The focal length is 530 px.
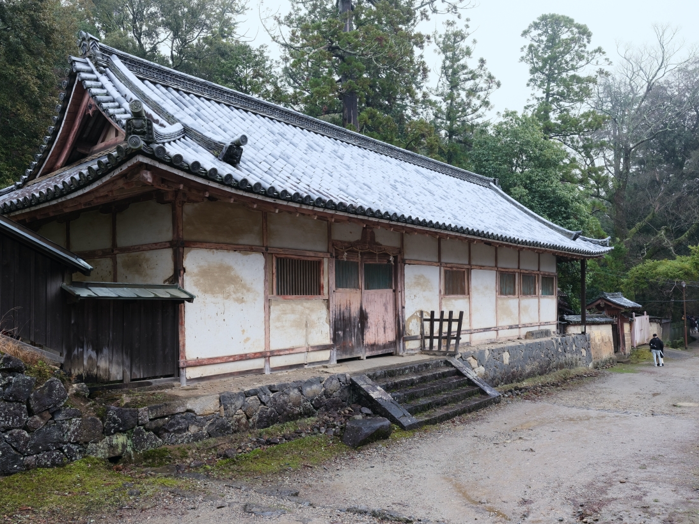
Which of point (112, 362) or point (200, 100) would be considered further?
point (200, 100)

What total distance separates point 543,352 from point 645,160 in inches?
1310

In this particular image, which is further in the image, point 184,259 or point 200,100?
point 200,100

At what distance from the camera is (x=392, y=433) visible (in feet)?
29.0

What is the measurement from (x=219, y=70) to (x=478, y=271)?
2169cm

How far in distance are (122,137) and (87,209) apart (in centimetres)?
150

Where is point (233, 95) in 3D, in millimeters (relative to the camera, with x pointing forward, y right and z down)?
(13176, -2829, -4047)

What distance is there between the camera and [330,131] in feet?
51.8

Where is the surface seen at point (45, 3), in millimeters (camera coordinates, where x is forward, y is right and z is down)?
(20021, -11156, -9471)

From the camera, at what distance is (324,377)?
29.8ft

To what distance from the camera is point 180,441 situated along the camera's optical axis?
692 centimetres

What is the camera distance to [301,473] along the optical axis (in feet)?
22.6

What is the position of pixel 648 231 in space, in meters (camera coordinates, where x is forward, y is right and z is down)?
(39.76, 22.28, -2.25)

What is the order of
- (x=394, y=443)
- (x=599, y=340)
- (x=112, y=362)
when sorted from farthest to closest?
(x=599, y=340) → (x=394, y=443) → (x=112, y=362)

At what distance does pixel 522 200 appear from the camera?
26954 mm

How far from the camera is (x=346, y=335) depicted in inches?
425

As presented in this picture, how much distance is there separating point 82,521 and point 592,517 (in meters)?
5.05

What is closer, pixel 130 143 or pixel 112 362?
pixel 130 143

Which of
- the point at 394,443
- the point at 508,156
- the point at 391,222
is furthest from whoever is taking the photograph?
the point at 508,156

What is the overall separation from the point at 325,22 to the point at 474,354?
71.6 ft

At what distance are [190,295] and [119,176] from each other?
1.86 m

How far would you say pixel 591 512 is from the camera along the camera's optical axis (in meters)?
5.66

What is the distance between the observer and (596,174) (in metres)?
40.6
